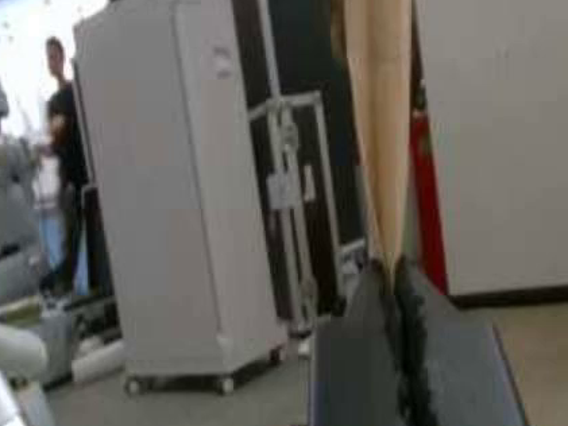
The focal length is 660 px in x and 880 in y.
So how much further back is the spot at (38,295) than the spot at (132,138), then? Answer: About 75 centimeters
camera to the spot at (208,90) distance pls Answer: About 223 centimeters
What distance separates the spot at (203,6) from the camera? Answer: About 224 centimeters
Estimate how far from the lens the spot at (513,209) is. Answer: About 228 centimeters
Depth of the spot at (498,58) from the viewer? Answer: About 226 centimeters
what's the real distance the spot at (120,198) to the spot at (208,90) Answer: About 45 centimeters
Tell me how far into the scene the spot at (120,198) sits, measured from the camera. Answer: About 239 centimeters
Tell me the distance between the spot at (513,209) and the spot at (38,295). Answer: About 210 centimeters
